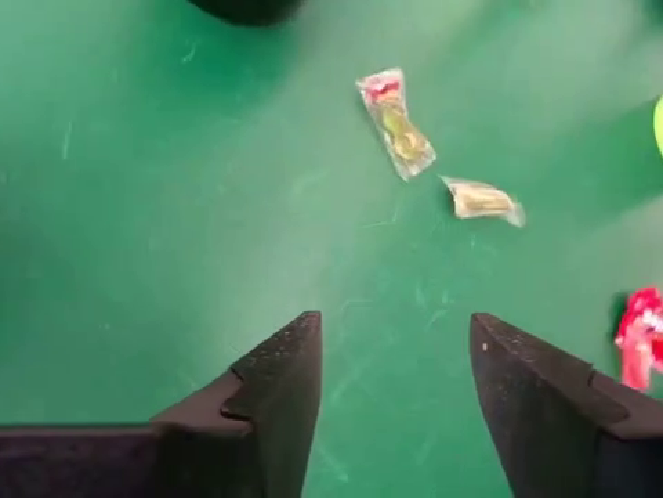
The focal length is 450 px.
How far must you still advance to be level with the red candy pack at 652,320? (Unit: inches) about 11.1 in
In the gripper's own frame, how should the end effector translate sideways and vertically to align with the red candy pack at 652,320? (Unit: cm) 27.1 cm to the right, 14.9 cm down
